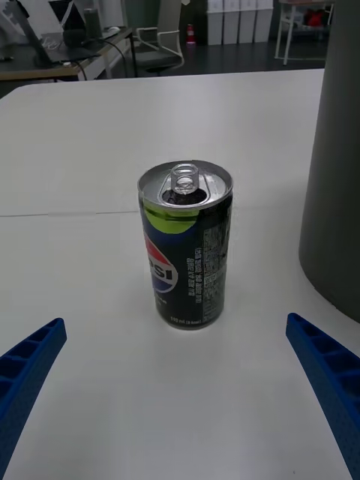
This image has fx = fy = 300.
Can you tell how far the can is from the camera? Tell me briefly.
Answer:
About 149 mm.
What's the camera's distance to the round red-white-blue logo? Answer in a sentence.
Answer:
That's 179 mm.
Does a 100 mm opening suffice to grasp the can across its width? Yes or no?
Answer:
yes
